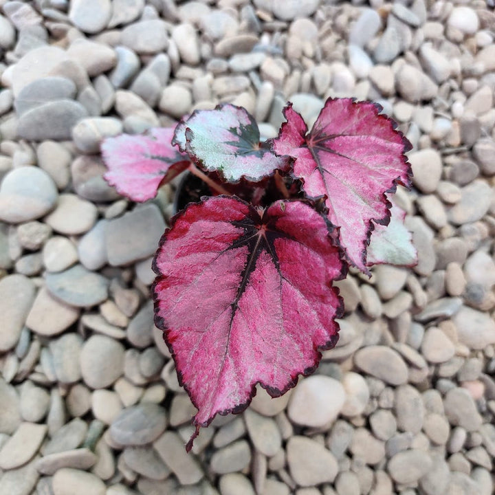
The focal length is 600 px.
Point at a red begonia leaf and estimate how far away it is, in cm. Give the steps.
Pixel: (246, 299)
Edge pixels: (188, 447), (273, 204)
Size in pixels = √((273 - 188)² + (447 - 204)²) = 257 px
Actual size ≈ 10.9 cm
Distance = focal length × actual size / size in pixels = 600 × 10.9 / 257 = 25.4 cm
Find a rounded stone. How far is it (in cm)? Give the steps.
Pixel: (51, 120)
Edge pixels: (17, 130), (85, 109)
Size in pixels = √((85 - 17)² + (130 - 109)²) = 71 px
Actual size ≈ 4.7 cm
Distance = focal length × actual size / size in pixels = 600 × 4.7 / 71 = 39.7 cm
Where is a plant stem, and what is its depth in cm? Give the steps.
Pixel: (207, 180)
Edge pixels: (188, 166), (231, 195)
Size in pixels = √((231 - 188)² + (195 - 166)²) = 52 px
Actual size ≈ 2.8 cm
Distance = focal length × actual size / size in pixels = 600 × 2.8 / 52 = 32.3 cm
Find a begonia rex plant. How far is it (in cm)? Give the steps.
Pixel: (264, 238)
Edge pixels: (187, 447), (330, 98)
Size in pixels = √((330 - 187)² + (447 - 98)²) = 377 px
Actual size ≈ 16.2 cm
Distance = focal length × actual size / size in pixels = 600 × 16.2 / 377 = 25.8 cm
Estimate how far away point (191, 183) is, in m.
0.359
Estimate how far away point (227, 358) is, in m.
0.249
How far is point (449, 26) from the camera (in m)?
0.500
